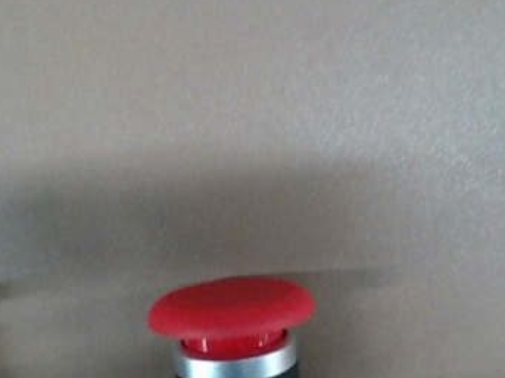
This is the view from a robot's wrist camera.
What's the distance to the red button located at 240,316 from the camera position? 0.131 m
